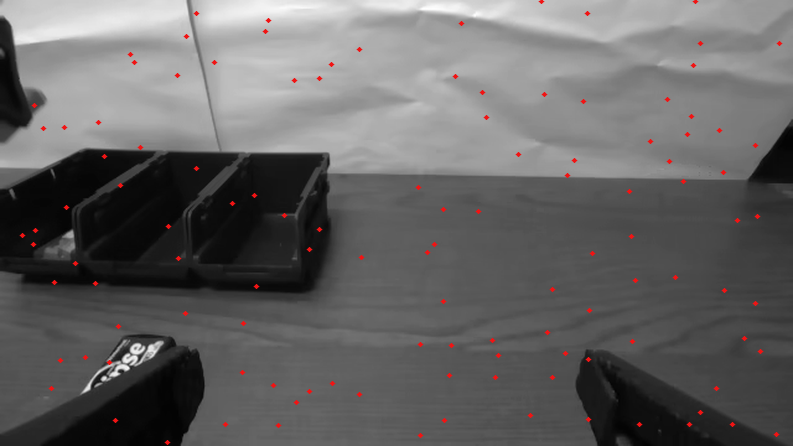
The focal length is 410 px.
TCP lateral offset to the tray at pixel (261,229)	left: 6.4 inches
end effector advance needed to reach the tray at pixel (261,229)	13.3 inches
